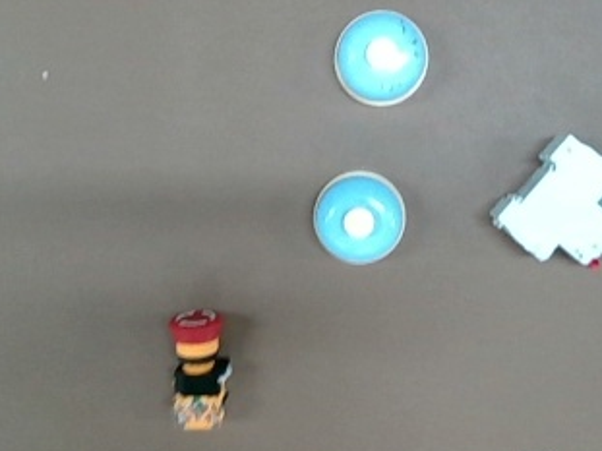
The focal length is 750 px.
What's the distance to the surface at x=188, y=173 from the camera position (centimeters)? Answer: 53.3cm.
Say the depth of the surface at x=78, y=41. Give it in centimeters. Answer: 52.9cm.
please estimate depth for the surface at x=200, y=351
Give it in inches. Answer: 20.4in.
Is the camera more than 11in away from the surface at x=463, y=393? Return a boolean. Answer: True
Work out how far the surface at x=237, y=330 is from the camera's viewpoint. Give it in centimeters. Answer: 54.3cm.
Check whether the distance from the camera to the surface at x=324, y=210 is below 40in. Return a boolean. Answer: True
